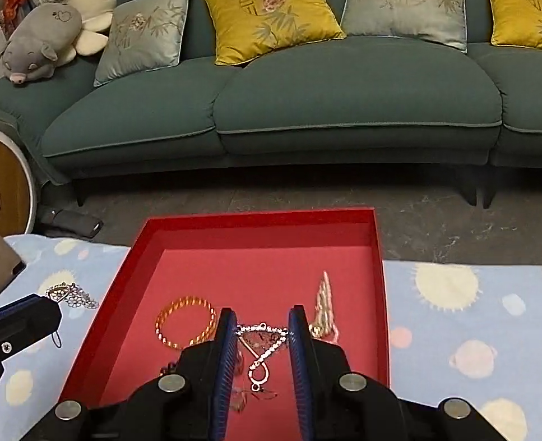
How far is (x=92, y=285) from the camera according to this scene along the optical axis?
1.197ft

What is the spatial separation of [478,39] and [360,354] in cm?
112.6

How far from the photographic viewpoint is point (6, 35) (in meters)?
1.061

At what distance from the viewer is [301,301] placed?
30.4 centimetres

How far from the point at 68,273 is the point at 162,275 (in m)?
0.152

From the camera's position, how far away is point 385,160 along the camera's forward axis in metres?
0.814

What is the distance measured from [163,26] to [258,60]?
0.420 metres

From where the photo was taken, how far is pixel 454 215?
2.845 ft

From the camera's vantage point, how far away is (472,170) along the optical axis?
2.803 ft

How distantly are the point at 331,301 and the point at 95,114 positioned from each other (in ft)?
3.215

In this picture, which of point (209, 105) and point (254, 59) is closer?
point (209, 105)

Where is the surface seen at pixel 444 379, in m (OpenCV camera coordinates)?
(0.133, 0.120, 0.220)

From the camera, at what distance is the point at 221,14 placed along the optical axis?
1.020 m

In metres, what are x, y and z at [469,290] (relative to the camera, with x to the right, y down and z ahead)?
(0.181, 0.062, 0.272)

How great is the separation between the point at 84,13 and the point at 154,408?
1.811m

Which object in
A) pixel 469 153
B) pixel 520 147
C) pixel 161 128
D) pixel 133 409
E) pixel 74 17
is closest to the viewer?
pixel 133 409

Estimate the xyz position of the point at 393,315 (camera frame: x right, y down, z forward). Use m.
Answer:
(0.105, 0.080, 0.274)

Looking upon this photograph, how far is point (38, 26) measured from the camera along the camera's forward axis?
914 mm

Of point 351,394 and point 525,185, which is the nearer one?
point 351,394

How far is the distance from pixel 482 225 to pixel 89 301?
0.915 m

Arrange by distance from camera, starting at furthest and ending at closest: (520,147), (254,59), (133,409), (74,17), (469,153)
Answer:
(74,17) → (254,59) → (469,153) → (520,147) → (133,409)

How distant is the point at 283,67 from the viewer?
0.859 meters

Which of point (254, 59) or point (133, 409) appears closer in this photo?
point (133, 409)
